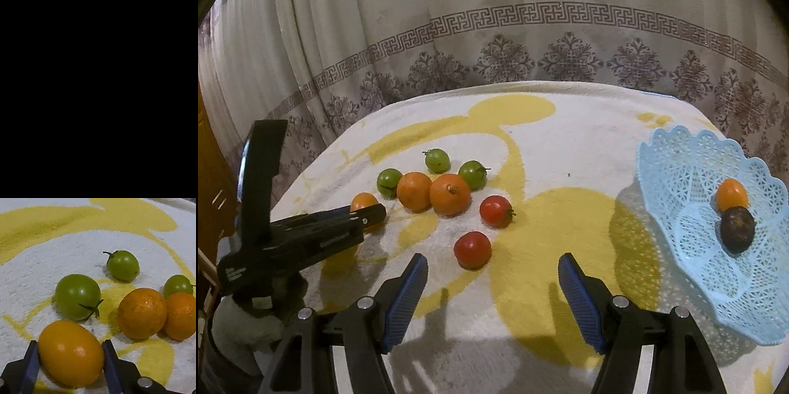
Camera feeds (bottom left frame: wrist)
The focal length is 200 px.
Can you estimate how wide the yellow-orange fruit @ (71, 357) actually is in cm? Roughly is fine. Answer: roughly 4 centimeters
